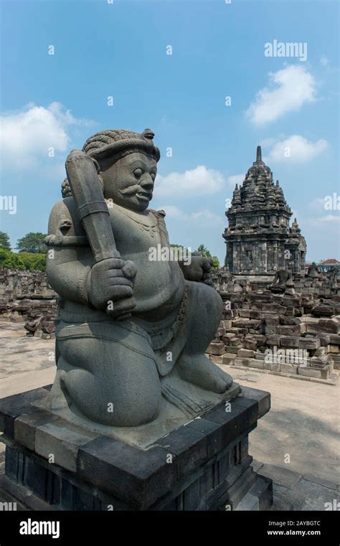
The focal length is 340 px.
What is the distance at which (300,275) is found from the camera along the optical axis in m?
28.8

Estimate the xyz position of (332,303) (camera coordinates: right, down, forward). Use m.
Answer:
(7.75, 1.44, 16.28)

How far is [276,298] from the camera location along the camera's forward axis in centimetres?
1563

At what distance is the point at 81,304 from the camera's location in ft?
8.48

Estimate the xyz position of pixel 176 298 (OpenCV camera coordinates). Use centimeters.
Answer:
(5, 21, 273)

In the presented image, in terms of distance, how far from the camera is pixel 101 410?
2.35m

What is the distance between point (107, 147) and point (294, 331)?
828cm

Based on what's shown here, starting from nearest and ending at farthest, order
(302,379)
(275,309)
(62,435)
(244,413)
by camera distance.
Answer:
(62,435) → (244,413) → (302,379) → (275,309)

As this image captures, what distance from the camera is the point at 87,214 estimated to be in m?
2.40

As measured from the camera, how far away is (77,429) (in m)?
2.41

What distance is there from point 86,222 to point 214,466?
209 centimetres

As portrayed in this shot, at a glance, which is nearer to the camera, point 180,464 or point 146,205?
point 180,464

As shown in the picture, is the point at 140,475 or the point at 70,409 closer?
the point at 140,475

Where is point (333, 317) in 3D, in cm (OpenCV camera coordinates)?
(611, 166, 1273)

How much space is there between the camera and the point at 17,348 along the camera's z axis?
9617 millimetres

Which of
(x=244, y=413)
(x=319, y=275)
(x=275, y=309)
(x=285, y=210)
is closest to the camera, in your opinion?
(x=244, y=413)

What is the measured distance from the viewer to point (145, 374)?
7.87ft

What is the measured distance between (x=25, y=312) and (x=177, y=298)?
1460 cm

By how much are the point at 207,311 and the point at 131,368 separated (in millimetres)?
863

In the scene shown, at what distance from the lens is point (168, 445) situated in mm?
2197

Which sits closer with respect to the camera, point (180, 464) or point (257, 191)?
point (180, 464)

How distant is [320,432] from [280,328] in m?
5.10

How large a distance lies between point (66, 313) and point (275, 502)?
254 cm
